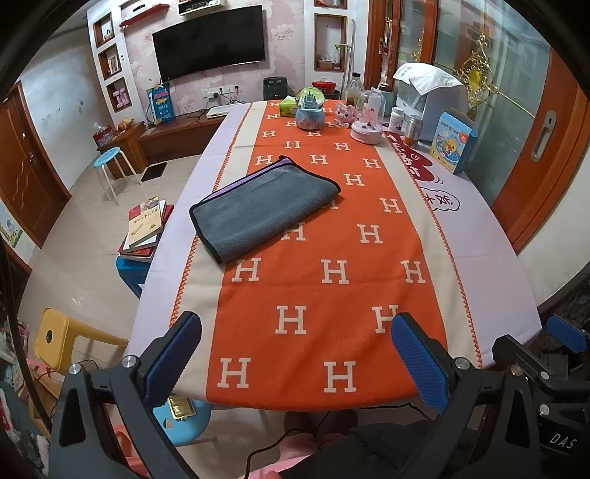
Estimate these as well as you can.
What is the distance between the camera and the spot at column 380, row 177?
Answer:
21.2 in.
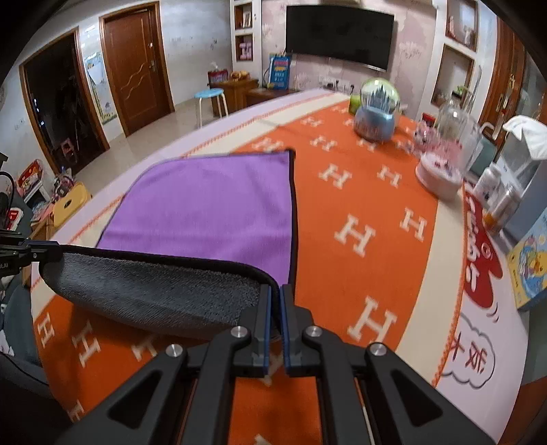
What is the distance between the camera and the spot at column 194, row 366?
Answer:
2.4 in.
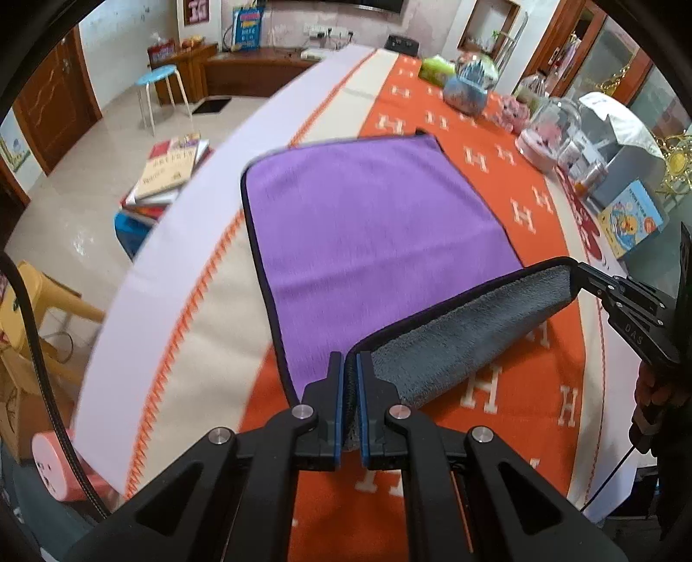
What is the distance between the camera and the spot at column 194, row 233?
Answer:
9.0 in.
